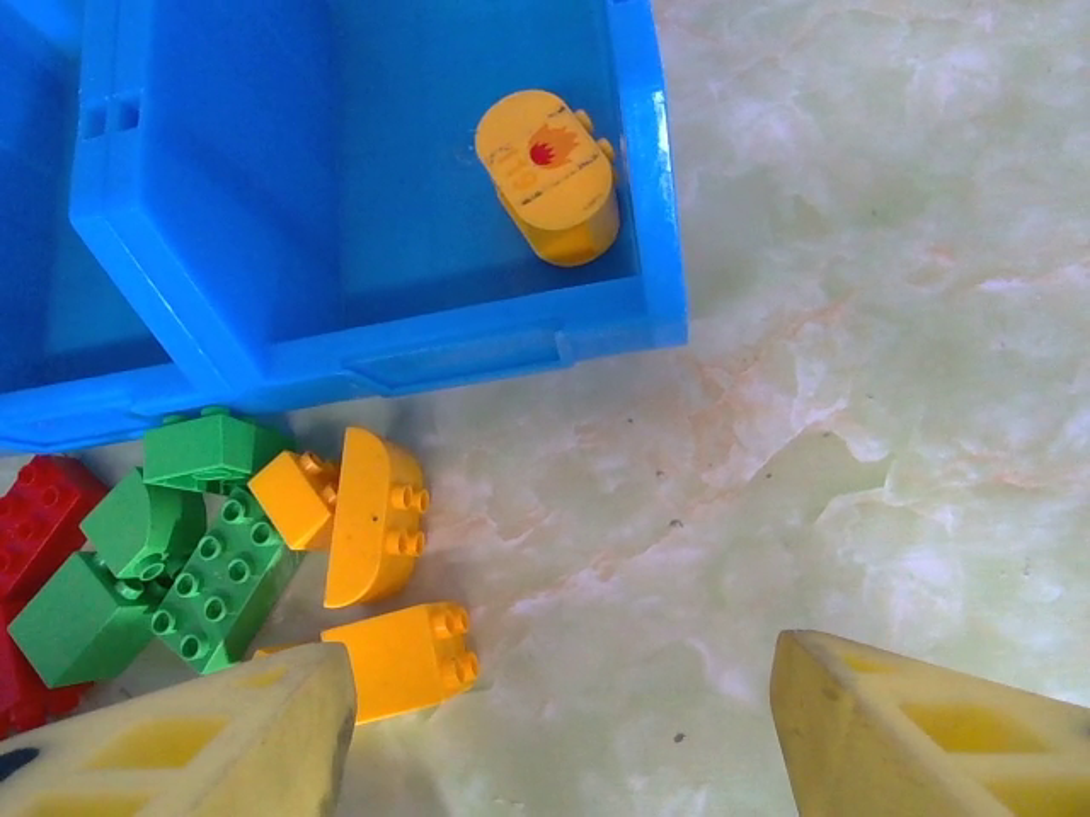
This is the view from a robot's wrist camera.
Question: The spot occupied by the round yellow lego seen at (549,176) is where the containers seen at (665,256) needs to end up; what move in the camera's left/right, up/down and forward/back directions gets it there?
Options: left 3 cm, then down 4 cm, then forward 6 cm | right 3 cm, then down 4 cm, then forward 6 cm | left 3 cm, then up 4 cm, then forward 6 cm | right 3 cm, then up 4 cm, then forward 6 cm
Answer: left 3 cm, then up 4 cm, then forward 6 cm

Question: Would a finger opening of 10 cm be too small for the round yellow lego seen at (549,176)?
Options: No | Yes
Answer: No

